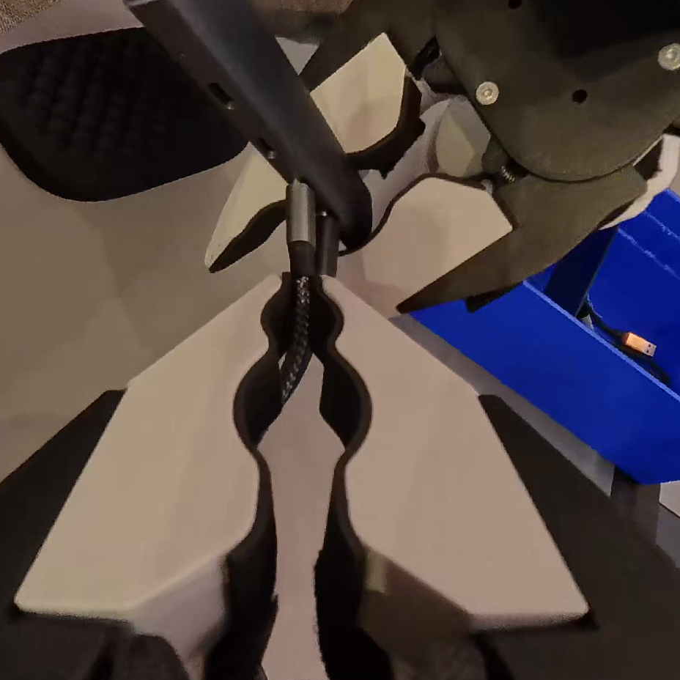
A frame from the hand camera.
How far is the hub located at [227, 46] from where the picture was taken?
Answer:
10.3 centimetres.
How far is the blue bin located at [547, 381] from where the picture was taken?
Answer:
45.2 centimetres.
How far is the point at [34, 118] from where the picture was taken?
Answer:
37.0 centimetres.
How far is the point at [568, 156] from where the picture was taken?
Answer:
15.7 centimetres.
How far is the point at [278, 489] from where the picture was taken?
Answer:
35.9 centimetres.
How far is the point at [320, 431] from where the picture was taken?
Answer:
39.0 centimetres.
